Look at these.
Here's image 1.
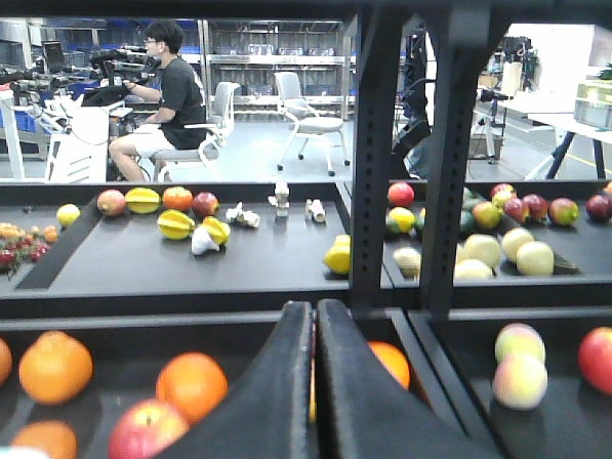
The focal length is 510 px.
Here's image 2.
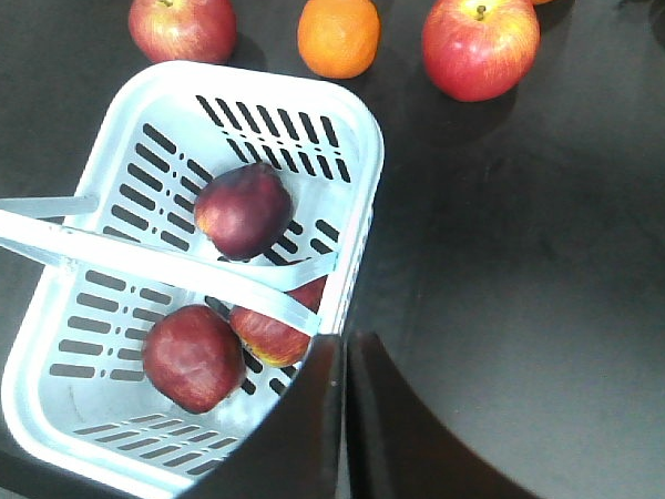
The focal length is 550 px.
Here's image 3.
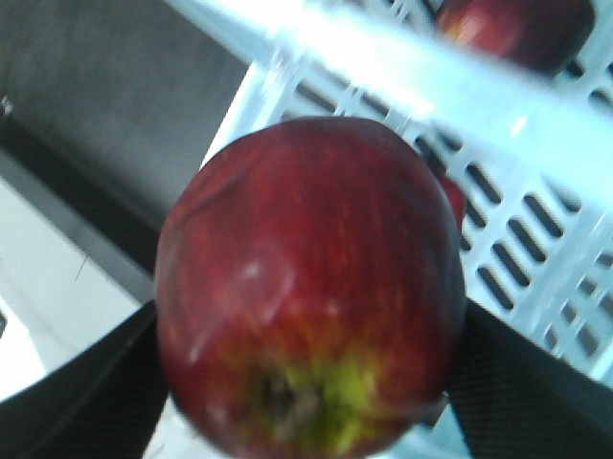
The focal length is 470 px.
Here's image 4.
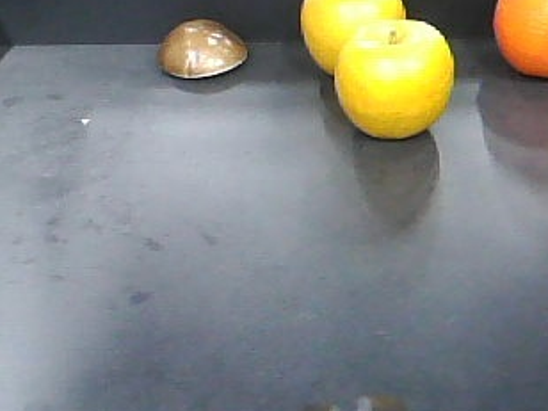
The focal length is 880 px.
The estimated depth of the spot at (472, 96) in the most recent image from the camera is 26.6in.
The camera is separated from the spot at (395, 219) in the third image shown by 3.6in.
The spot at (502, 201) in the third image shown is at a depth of 12.2in.
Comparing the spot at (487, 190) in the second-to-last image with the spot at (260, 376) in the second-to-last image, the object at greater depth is the spot at (487, 190) in the second-to-last image.
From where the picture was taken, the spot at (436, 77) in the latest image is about 23.4in away.
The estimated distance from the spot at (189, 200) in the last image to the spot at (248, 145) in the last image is 3.1in.
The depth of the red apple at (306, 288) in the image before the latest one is 3.2in.
